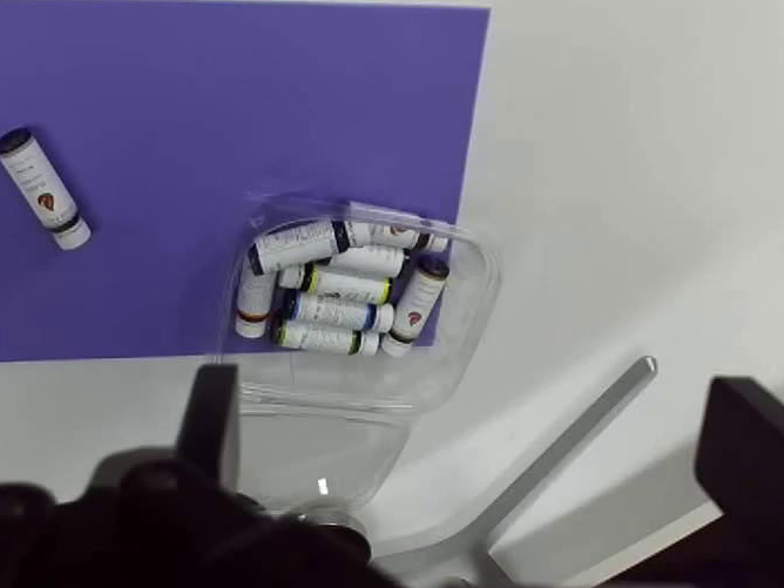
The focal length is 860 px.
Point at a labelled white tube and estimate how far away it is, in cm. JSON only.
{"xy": [42, 184], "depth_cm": 52.0}
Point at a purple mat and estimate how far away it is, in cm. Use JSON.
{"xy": [215, 100], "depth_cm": 52.8}
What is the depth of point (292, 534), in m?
0.097
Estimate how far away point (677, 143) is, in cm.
60.2
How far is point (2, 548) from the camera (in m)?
0.099
